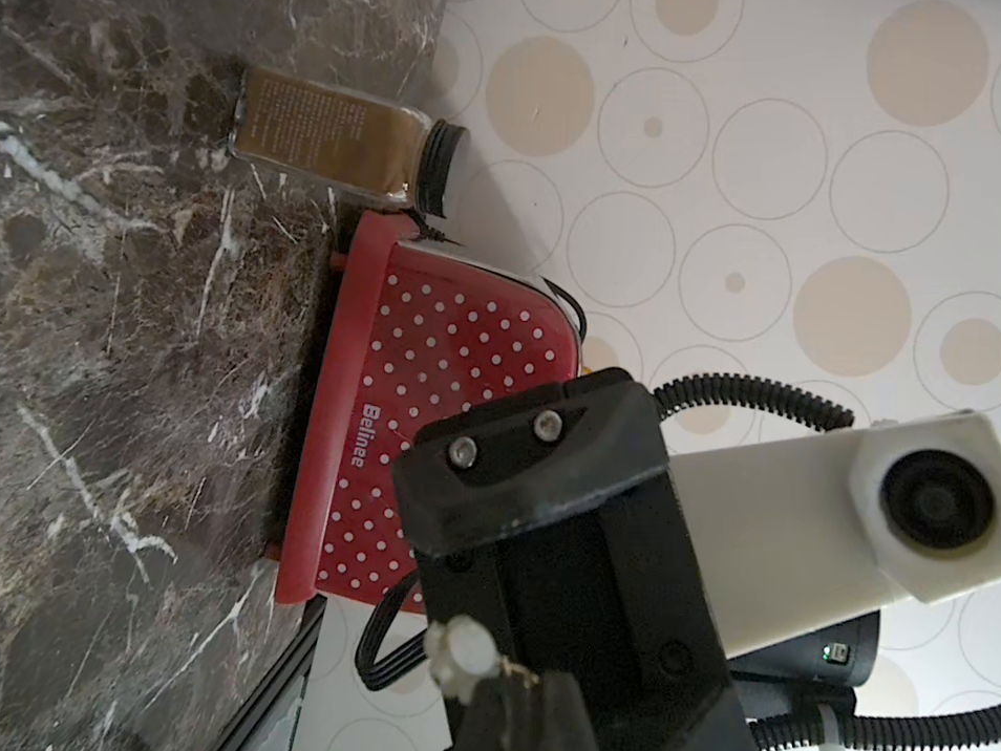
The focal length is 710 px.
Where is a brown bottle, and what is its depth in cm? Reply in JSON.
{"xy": [370, 147], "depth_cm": 32.1}
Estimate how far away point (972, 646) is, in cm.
67.4
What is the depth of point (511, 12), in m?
0.678
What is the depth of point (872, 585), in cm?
16.7
